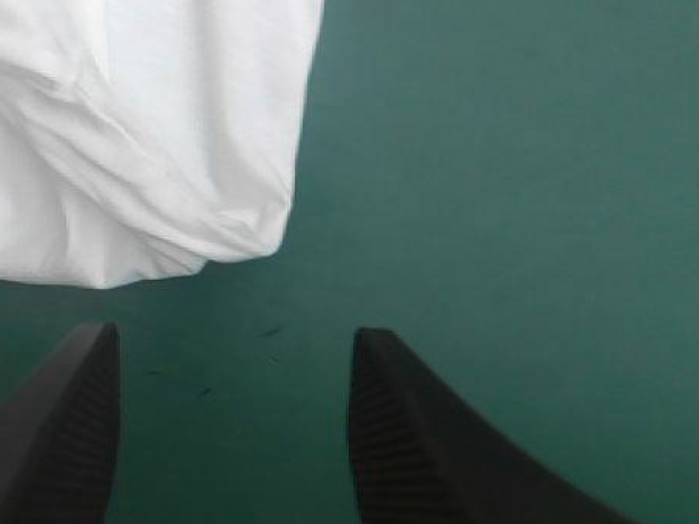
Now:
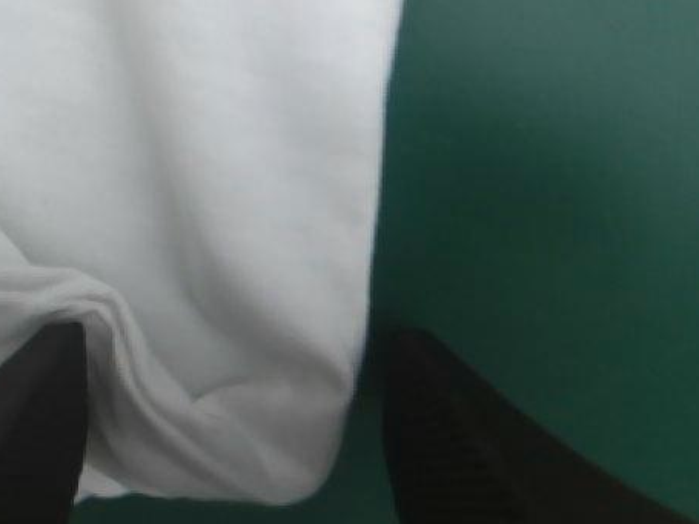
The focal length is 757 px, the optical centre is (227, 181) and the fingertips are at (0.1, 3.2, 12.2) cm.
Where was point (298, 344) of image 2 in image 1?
[262, 181]
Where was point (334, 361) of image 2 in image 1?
[280, 192]
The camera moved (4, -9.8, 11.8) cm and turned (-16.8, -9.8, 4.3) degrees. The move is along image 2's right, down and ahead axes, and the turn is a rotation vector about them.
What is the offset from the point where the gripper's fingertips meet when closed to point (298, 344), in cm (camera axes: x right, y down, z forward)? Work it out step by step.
Same point in image 1: (262, 181)
Lens distortion: small
Without the rotation = (262, 181) rotated by (16.8, 9.8, -4.3) degrees = (391, -59)
Shift in y = -59 − 344 = -403 px
Pixels from centre = -59 − 181 = -240 px
Depth = (focal length × move down − pixels from centre × move ahead) ÷ shift = (757 × (-9.8) − (-240) × 11.8) ÷ (-403) = (-7418.6 − (-2832)) ÷ (-403) = -4586.6 ÷ (-403) = 11.4 cm
Right of the camera = (x − centre x) × depth ÷ focal length = (298 − 227) × 11.4 ÷ 757 = 1.1 cm
Down from the camera = (y − centre y) × depth ÷ focal length = (344 − 181) × 11.4 ÷ 757 = 2.5 cm
Offset = (right, down, depth) − fingertips = (1.1, 2.5, 11.4) − (0.1, 3.2, 12.2) = (1.0, -0.7, -0.8) cm
If I closed now, would that point be between the fingertips? maybe
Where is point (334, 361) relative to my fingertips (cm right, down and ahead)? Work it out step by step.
Same point in image 1: (280, 192)
Lens distortion: small
Without the rotation = (280, 192) rotated by (16.8, 9.8, -4.3) degrees = (411, -48)
Shift in y = -48 − 361 = -409 px
Pixels from centre = -48 − 181 = -229 px
Depth = (focal length × move down − pixels from centre × move ahead) ÷ shift = (757 × (-9.8) − (-229) × 11.8) ÷ (-409) = (-7418.6 − (-2702.2)) ÷ (-409) = -4716.4 ÷ (-409) = 11.5 cm
Right of the camera = (x − centre x) × depth ÷ focal length = (334 − 227) × 11.5 ÷ 757 = 1.6 cm
Down from the camera = (y − centre y) × depth ÷ focal length = (361 − 181) × 11.5 ÷ 757 = 2.7 cm
Offset = (right, down, depth) − fingertips = (1.6, 2.7, 11.5) − (0.1, 3.2, 12.2) = (1.5, -0.5, -0.7) cm
If I closed now, would that point be between the fingertips? yes
